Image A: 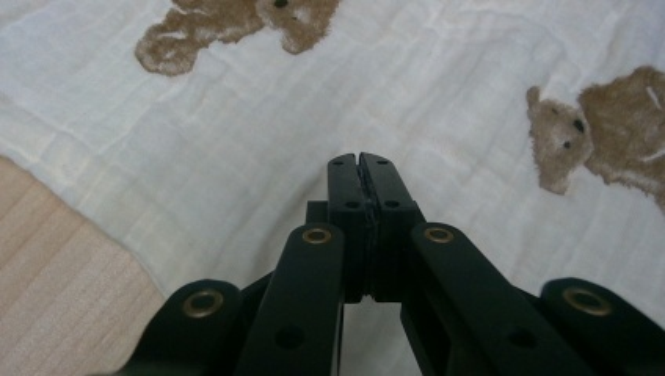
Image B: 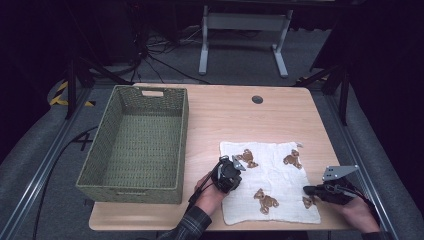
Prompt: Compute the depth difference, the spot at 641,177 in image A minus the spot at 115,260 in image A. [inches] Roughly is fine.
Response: 1 inch

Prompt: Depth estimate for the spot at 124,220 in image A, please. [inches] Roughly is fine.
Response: 4 inches

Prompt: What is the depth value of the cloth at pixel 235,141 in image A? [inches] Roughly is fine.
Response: 5 inches

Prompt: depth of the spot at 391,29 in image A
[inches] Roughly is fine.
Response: 5 inches

